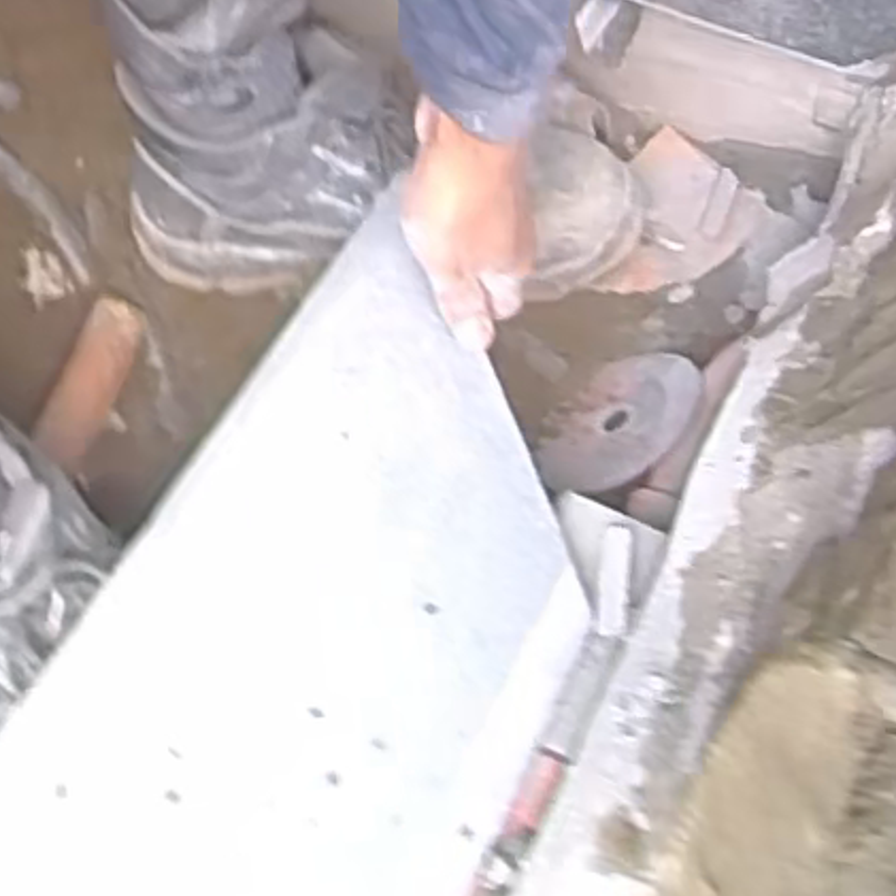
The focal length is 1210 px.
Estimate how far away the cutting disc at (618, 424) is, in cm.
67.3
